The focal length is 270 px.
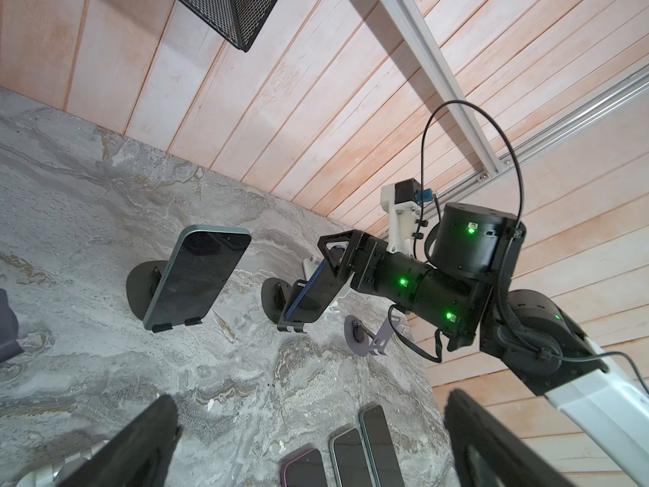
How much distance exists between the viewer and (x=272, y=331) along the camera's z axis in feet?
1.449

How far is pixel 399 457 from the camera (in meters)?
0.526

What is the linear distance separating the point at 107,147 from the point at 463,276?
48.4cm

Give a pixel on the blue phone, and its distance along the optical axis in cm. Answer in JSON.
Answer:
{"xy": [310, 290], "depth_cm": 41.3}

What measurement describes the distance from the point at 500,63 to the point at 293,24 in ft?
1.316

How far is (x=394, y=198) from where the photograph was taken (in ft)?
1.188

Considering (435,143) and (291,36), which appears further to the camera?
(435,143)

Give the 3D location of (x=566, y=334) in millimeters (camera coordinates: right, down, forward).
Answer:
(208, 73, 244)

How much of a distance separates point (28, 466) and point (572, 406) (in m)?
0.465

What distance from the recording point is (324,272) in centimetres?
40.5

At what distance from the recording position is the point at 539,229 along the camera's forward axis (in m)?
0.715

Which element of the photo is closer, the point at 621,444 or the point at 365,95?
the point at 621,444

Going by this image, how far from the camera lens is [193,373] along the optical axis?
32.5 centimetres

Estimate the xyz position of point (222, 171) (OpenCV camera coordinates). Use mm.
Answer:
(-206, -134, 541)

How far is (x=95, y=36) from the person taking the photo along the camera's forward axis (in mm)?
323

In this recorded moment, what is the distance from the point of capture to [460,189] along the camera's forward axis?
2.705 ft

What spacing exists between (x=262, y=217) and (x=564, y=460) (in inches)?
32.28

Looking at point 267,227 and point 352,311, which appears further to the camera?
point 352,311
